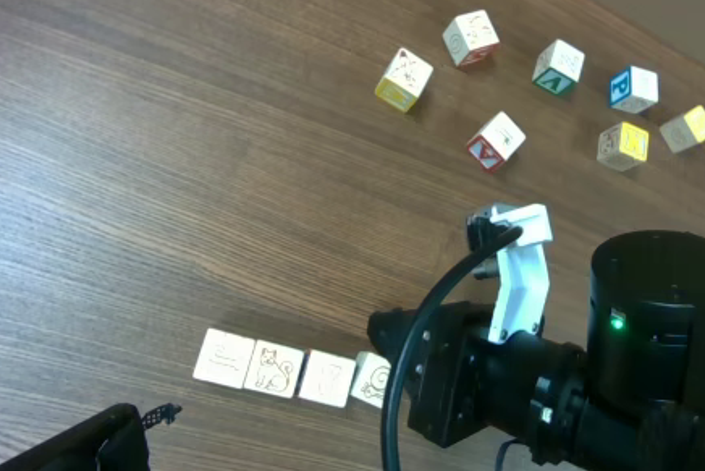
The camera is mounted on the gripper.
Seen through the back of a slide of this image, which side holds the green-marked cube at (x=558, y=65), left or right?
Answer:
Left
Pulling a blind down over this picture from the top, which disappears first: the yellow cube at (x=623, y=140) or the white cube at (x=472, y=41)?
Answer:
The white cube
Would moving the gripper right in the camera's view bring it closer to the yellow cube at (x=623, y=140)?
Answer:
Yes
With x increasing toward the image's left edge, which of the white cube at (x=472, y=41) or the yellow cube at (x=623, y=140) has the smaller x?
Answer:
The yellow cube
